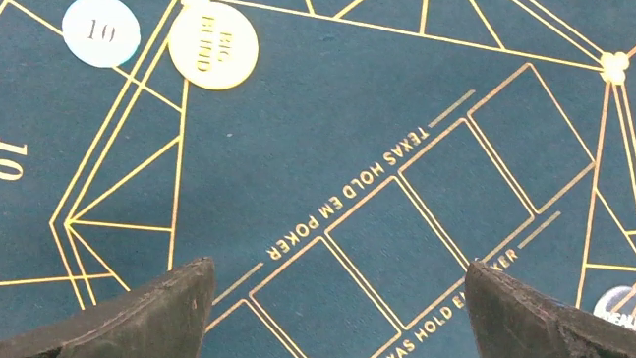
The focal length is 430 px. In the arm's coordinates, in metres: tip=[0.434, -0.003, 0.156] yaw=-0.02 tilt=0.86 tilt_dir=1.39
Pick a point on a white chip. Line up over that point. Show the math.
White chip: pixel (101, 28)
Spot straight below the gripper: (302, 239)
Offset right in the image ≈ -0.119 m
Offset up in the image ≈ 0.125 m
Image right, in the arm's axes = (cos(yaw), sin(yaw)) = (cos(-0.02), sin(-0.02)) = (1.000, -0.020)
Image up, in the arm's axes = (-sin(yaw), cos(yaw)) = (0.020, 1.000)
Move = offset right × image right + offset up × image up = -0.119 × (1.000, -0.020) + 0.125 × (0.020, 1.000) = (-0.116, 0.127) m
New position = tip + move = (0.434, -0.003) + (-0.116, 0.127) = (0.318, 0.124) m
Length of the move = √((-0.116)² + 0.127²) = 0.172 m
Already lined up (within 0.02 m)? 0.172 ≥ 0.02, so no
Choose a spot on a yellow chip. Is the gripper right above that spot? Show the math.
Yellow chip: pixel (214, 43)
Spot straight below the gripper: (302, 239)
Offset right in the image ≈ -0.054 m
Offset up in the image ≈ 0.119 m
Image right, in the arm's axes = (cos(yaw), sin(yaw)) = (cos(-0.02), sin(-0.02)) = (1.000, -0.020)
Image up, in the arm's axes = (-sin(yaw), cos(yaw)) = (0.020, 1.000)
Move = offset right × image right + offset up × image up = -0.054 × (1.000, -0.020) + 0.119 × (0.020, 1.000) = (-0.052, 0.120) m
New position = tip + move = (0.434, -0.003) + (-0.052, 0.120) = (0.382, 0.117) m
Length of the move = √((-0.052)² + 0.120²) = 0.131 m
Lined up (within 0.02 m)? 0.131 ≥ 0.02, so no
